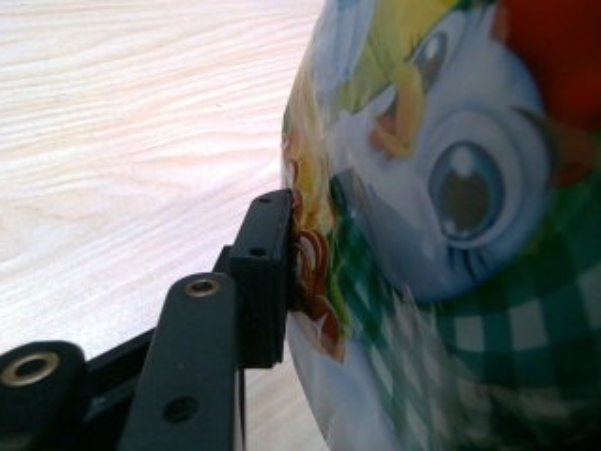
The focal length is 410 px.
est. distance the point at (275, 273) to the point at (143, 329) (inches): 3.7
depth reading for the point at (168, 31) (inches): 11.1
camera-nearest of the point at (64, 102) and the point at (147, 228): point at (147, 228)
range to the point at (200, 218) (inches): 7.5
nearer item, the point at (143, 329) vs the point at (275, 273): point at (275, 273)
range to the point at (36, 243) (inches): 6.6
